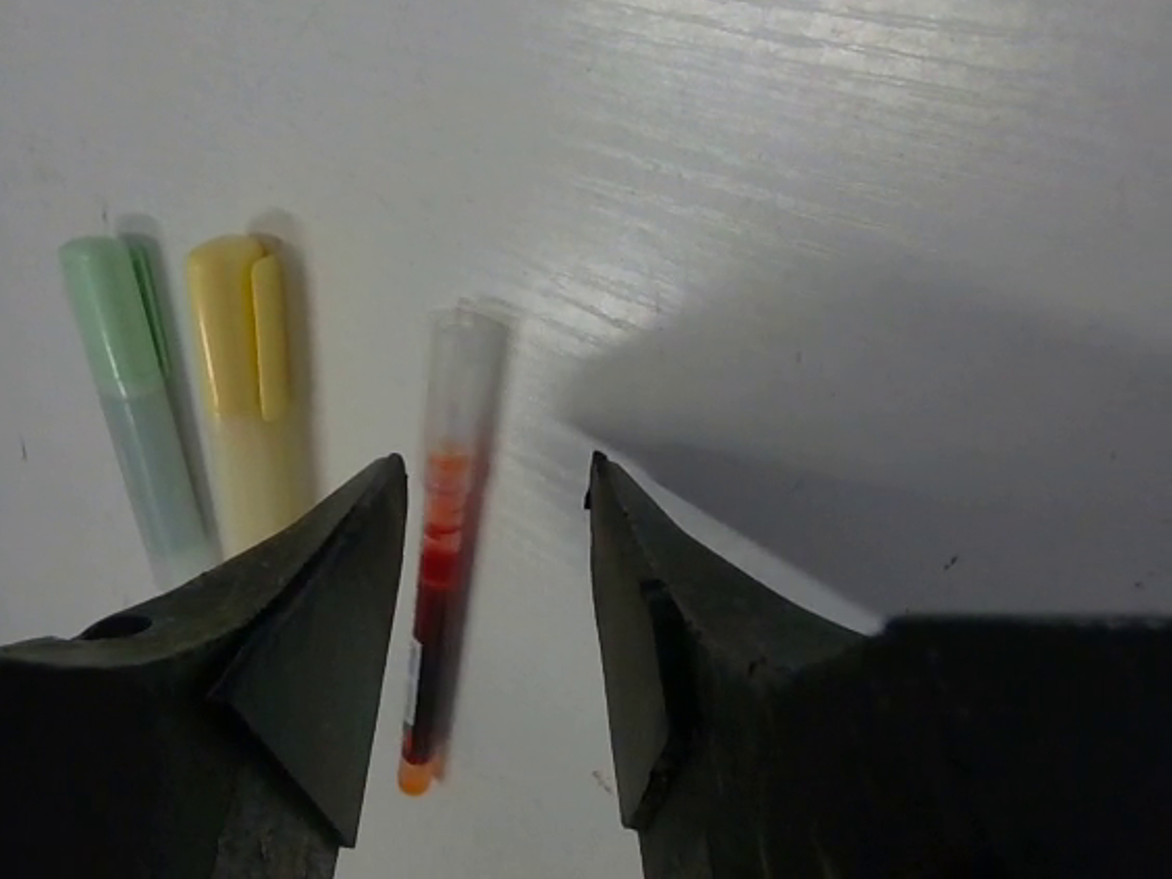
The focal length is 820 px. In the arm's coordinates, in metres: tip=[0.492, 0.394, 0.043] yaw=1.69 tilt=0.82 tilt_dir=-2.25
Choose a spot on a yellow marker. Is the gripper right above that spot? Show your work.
Yellow marker: pixel (237, 277)
Where the gripper would land: (538, 453)
Gap right in the picture ~ -0.074 m
Gap up in the picture ~ 0.027 m
Picture right, in the arm's axes = (cos(yaw), sin(yaw)) = (cos(1.69), sin(1.69)) = (-0.119, 0.993)
Picture up, in the arm's axes = (-sin(yaw), cos(yaw)) = (-0.993, -0.119)
Move = gap right * picture right + gap up * picture up = -0.074 * (-0.119, 0.993) + 0.027 * (-0.993, -0.119) = (-0.018, -0.077) m
Goal = tip + move = (0.492, 0.394) + (-0.018, -0.077) = (0.474, 0.317) m
Distance to move = sqrt((-0.018)**2 + (-0.077)**2) = 0.079 m
Lined up (within 0.02 m)? 0.079 >= 0.02, so no
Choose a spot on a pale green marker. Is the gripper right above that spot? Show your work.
Pale green marker: pixel (107, 275)
Where the gripper would land: (538, 453)
Gap right in the picture ~ -0.133 m
Gap up in the picture ~ 0.021 m
Picture right, in the arm's axes = (cos(yaw), sin(yaw)) = (cos(1.69), sin(1.69)) = (-0.119, 0.993)
Picture up, in the arm's axes = (-sin(yaw), cos(yaw)) = (-0.993, -0.119)
Move = gap right * picture right + gap up * picture up = -0.133 * (-0.119, 0.993) + 0.021 * (-0.993, -0.119) = (-0.005, -0.135) m
Goal = tip + move = (0.492, 0.394) + (-0.005, -0.135) = (0.487, 0.259) m
Distance to move = sqrt((-0.005)**2 + (-0.135)**2) = 0.135 m
Lined up (within 0.02 m)? 0.135 >= 0.02, so no
